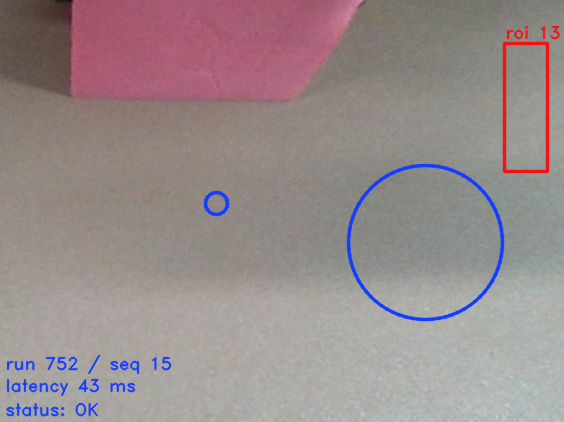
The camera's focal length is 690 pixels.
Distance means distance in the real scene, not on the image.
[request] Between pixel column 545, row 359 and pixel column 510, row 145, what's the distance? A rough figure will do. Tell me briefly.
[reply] About 0.06 m.
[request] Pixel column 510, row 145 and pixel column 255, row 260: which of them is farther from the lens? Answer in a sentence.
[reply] Pixel column 510, row 145 is further.
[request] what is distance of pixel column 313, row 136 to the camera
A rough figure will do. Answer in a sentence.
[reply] I'd say 0.19 m.
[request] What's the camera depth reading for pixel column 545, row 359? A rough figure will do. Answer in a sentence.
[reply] Pixel column 545, row 359 sits about 0.19 m away.
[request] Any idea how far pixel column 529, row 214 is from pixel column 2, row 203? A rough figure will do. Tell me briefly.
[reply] 0.14 m
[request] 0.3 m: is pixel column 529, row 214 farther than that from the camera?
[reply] No
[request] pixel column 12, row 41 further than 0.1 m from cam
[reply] Yes
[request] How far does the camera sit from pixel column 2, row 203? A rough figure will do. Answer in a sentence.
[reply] I'd say 0.16 m.
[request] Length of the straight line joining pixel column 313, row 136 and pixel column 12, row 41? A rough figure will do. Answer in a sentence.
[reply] My estimate is 0.08 m.
